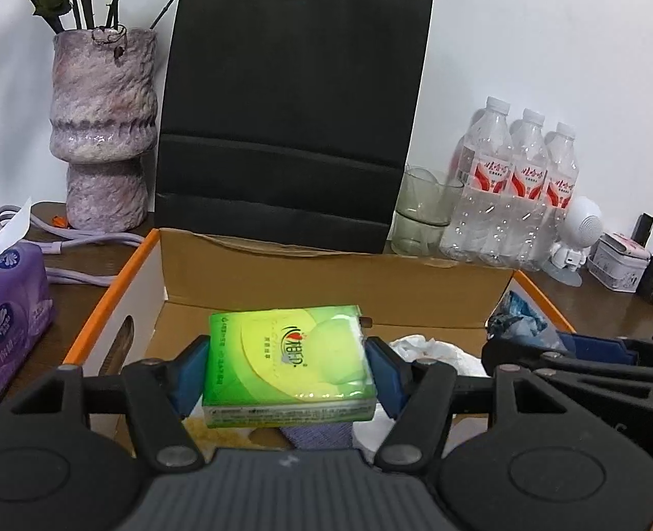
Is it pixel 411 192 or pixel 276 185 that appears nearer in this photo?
pixel 276 185

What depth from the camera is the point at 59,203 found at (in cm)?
45.9

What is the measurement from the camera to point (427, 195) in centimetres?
48.4

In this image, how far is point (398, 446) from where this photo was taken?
0.07 metres

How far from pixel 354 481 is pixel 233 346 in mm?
99

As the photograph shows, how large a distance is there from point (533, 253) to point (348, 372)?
0.52 metres

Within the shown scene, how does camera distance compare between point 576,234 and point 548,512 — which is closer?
point 548,512

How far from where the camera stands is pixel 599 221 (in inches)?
19.12

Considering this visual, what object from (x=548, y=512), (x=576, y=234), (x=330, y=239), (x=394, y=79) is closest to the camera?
(x=548, y=512)

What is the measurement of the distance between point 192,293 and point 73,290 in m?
0.12

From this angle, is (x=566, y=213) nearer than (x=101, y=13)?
No

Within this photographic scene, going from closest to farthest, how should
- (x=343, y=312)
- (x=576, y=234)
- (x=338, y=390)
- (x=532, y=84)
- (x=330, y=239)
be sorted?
1. (x=338, y=390)
2. (x=343, y=312)
3. (x=330, y=239)
4. (x=532, y=84)
5. (x=576, y=234)

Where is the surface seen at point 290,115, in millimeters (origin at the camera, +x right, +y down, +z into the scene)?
(-34, -148, 360)

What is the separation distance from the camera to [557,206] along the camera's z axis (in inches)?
19.12

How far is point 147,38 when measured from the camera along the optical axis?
1.078ft

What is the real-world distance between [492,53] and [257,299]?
44.3 centimetres

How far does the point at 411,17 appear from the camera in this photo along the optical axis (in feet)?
1.02

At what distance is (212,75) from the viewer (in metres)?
0.33

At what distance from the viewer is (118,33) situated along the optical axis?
29.2 centimetres

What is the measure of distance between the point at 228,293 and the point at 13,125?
479 mm

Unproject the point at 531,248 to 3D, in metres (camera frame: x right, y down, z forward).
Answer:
(0.320, -0.023, 0.538)

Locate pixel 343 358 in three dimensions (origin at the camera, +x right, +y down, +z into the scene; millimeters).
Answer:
(7, 35, 144)

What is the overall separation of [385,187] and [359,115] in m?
0.08
